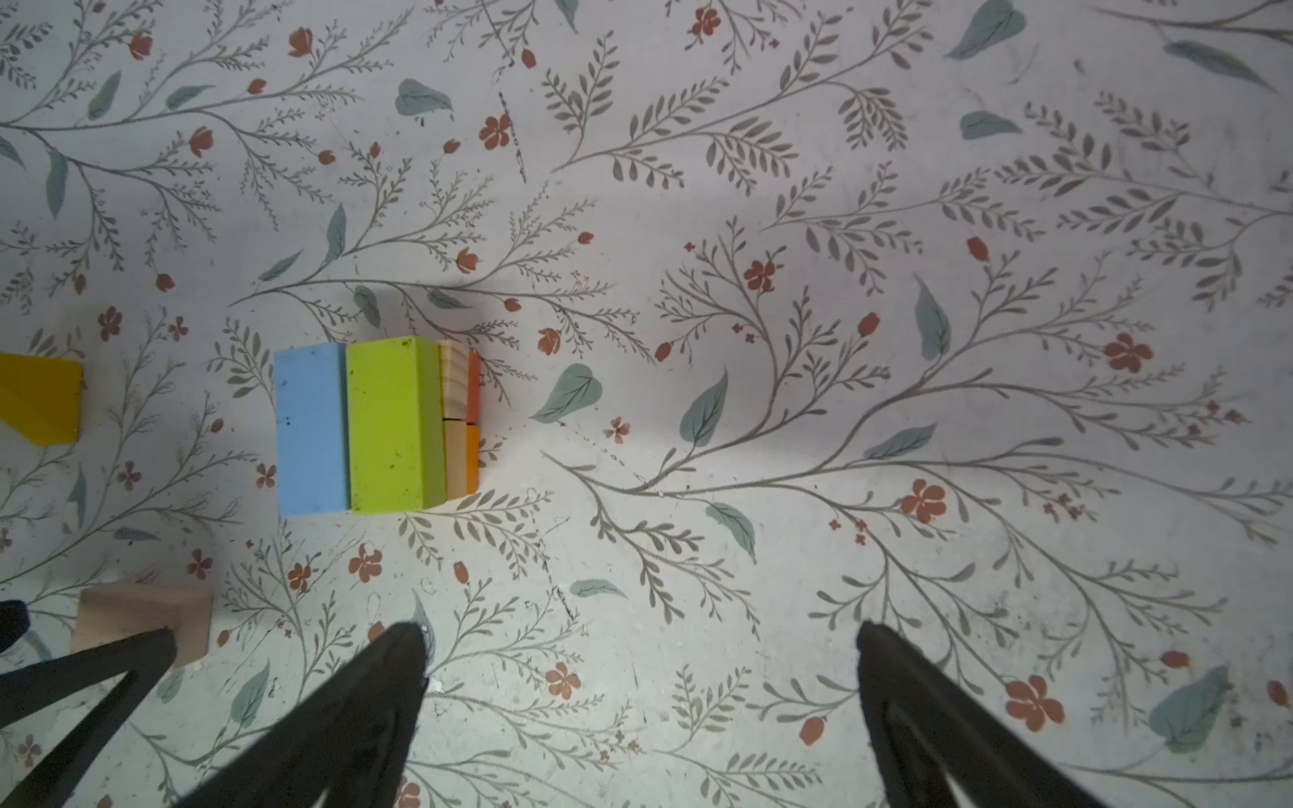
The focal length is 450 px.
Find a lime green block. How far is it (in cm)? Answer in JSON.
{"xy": [391, 423], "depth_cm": 16.6}
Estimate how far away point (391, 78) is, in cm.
23.0
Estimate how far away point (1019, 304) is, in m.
0.177
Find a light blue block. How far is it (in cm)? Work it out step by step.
Location: (312, 428)
Edge pixels: (308, 347), (314, 515)
Span in pixels = sqrt((314 - 308)^2 + (515 - 347)^2) = 168 px
Real span ≈ 6.0 cm
Depth = focal length * real span / span in pixels = 450 * 6.0 / 168 = 16.1 cm
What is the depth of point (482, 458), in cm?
20.6
